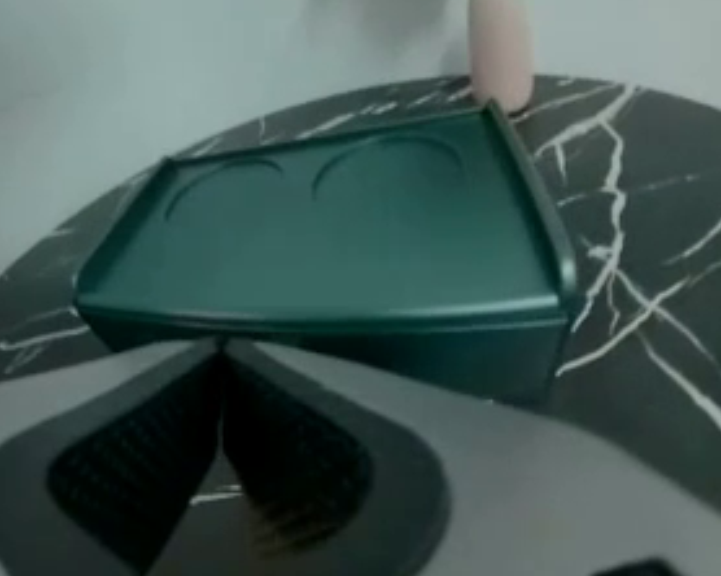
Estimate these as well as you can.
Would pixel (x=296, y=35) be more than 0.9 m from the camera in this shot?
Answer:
No
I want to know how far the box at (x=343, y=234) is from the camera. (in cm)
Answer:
About 19.6 cm
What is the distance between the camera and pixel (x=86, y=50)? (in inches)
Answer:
About 13.8 in
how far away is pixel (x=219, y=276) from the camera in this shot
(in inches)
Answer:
About 7.5 in
